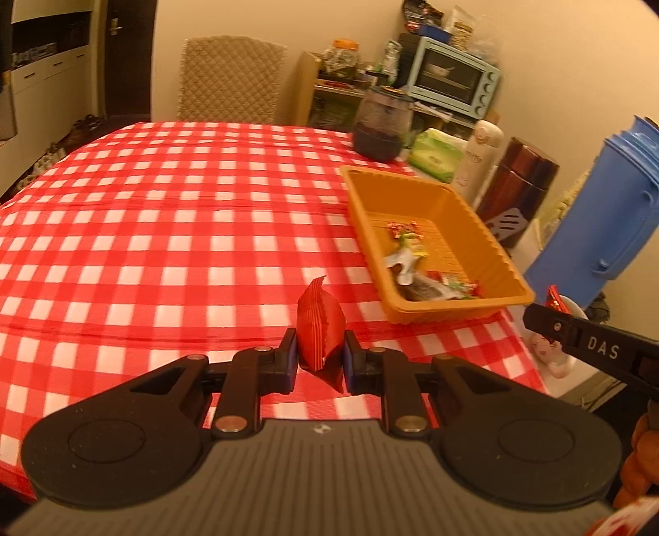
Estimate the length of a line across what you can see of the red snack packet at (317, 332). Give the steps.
Actual span ≈ 2.0 cm
Endpoints: (297, 332), (343, 334)
Span in the image = √((343 - 297)² + (334 - 332)²) = 46 px
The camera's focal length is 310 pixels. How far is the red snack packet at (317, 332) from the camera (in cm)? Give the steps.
Depth = focal length × actual span / span in the image = 310 × 2.0 / 46 = 13.5 cm
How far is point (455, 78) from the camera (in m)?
1.135
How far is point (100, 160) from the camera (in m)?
0.466
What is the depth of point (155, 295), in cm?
29.3
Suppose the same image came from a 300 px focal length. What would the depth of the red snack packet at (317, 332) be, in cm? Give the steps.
Depth = focal length × actual span / span in the image = 300 × 2.0 / 46 = 13.0 cm
